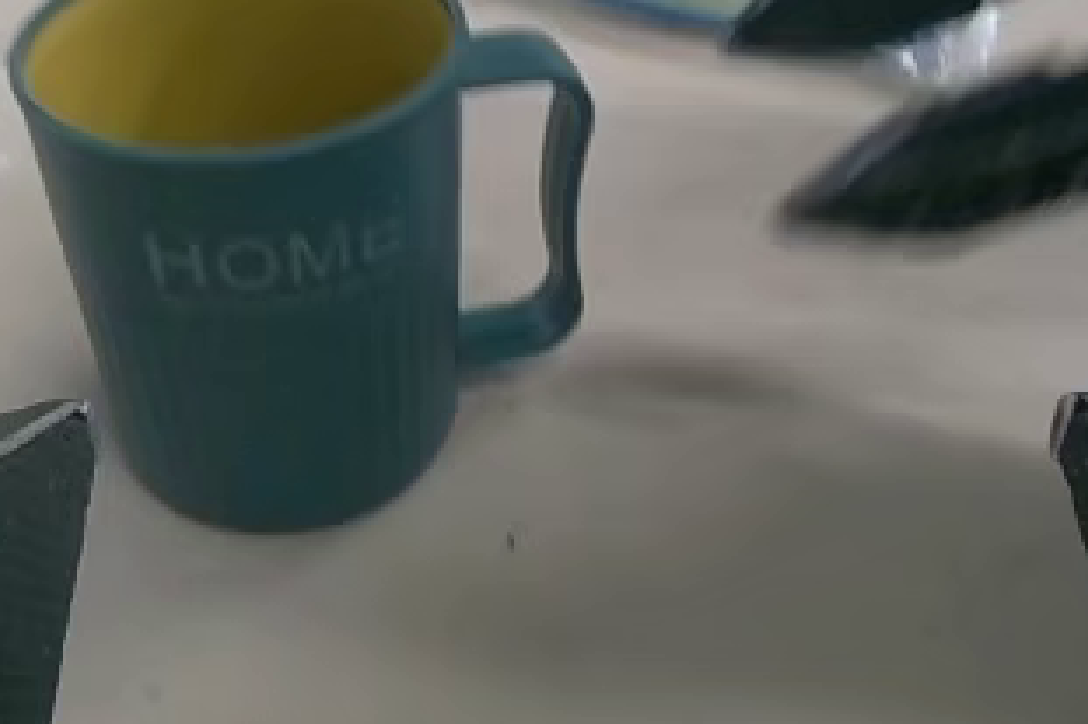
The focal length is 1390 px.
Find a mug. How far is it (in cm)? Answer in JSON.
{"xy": [271, 236], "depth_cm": 22.4}
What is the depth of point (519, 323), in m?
0.289
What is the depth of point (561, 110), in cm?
26.5
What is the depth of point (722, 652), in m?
0.236
